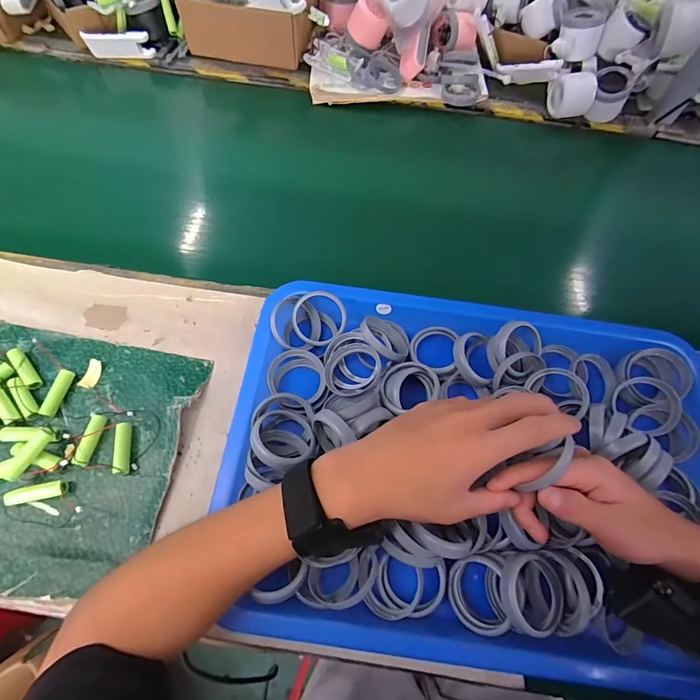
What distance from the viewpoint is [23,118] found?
0.86 meters

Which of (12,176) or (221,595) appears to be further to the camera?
(12,176)

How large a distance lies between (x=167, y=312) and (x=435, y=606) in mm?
407

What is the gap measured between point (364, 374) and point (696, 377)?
1.134 feet

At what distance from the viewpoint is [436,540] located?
1.055ft

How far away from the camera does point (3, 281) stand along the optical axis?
475 mm

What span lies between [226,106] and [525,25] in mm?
565

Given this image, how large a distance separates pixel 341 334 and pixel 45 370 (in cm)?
32.1

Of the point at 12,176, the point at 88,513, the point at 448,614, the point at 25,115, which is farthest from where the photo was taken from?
the point at 12,176

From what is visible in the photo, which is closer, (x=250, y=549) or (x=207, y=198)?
(x=250, y=549)

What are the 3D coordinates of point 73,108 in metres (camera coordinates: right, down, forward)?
(-0.601, -0.524, 0.861)

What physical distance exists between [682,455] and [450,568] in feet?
0.90

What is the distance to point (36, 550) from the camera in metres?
0.36

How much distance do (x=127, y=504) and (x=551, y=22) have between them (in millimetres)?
914

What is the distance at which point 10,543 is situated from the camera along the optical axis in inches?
14.14

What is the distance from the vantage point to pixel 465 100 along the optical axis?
64.7 cm

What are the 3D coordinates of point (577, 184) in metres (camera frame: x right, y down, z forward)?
(0.572, -0.415, 0.997)

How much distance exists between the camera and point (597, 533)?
25.2cm

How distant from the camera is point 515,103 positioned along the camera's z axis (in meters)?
0.69

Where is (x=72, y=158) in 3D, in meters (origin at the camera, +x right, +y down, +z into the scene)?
(-0.660, -0.457, 0.943)

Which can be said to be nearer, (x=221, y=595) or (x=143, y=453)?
(x=221, y=595)

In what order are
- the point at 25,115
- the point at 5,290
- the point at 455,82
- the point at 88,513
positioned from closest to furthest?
the point at 88,513 → the point at 5,290 → the point at 455,82 → the point at 25,115

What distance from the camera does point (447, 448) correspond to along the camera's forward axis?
248 millimetres
